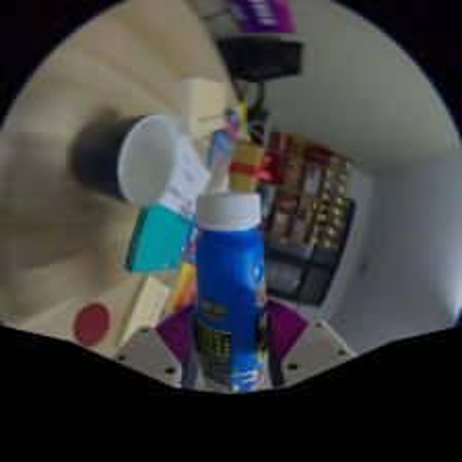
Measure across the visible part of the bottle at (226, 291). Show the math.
Actual size ≈ 4.4 cm
Endpoints: (196, 291), (265, 291)
Size in pixels = 265 - 196 = 69 px
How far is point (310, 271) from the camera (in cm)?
332.0
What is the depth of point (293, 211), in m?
3.004
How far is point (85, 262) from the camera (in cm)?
17.3
